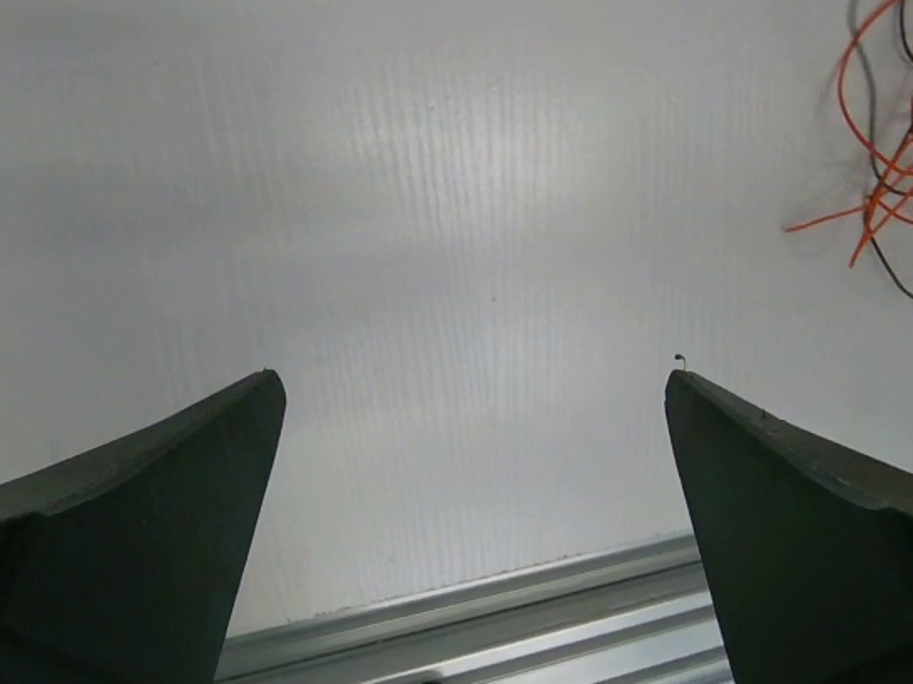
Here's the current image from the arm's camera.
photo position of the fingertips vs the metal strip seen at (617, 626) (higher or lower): higher
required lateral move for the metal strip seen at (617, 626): right
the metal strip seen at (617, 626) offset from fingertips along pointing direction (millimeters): 7
